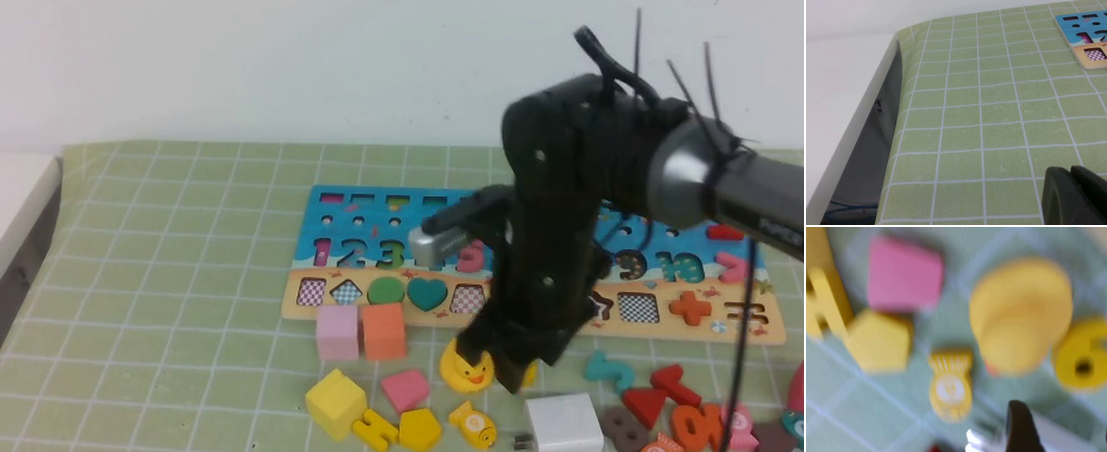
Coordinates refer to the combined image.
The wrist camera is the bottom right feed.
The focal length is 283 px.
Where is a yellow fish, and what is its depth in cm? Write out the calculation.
Position in the image: (950, 387)
Endpoints: (930, 385), (971, 385)
Apparent size = 971 − 930 = 41 px
True size ≈ 2.2 cm
Depth = focal length × true size ÷ apparent size = 283 × 2.2 ÷ 41 = 15.2 cm
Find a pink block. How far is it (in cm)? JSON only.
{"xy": [905, 274], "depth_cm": 13.2}
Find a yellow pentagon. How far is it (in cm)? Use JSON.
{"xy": [881, 340], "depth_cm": 14.7}
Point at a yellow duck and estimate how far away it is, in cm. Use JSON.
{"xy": [1022, 317], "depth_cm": 11.6}
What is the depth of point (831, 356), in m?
0.166
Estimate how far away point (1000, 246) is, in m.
0.136
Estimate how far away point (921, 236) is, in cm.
13.8
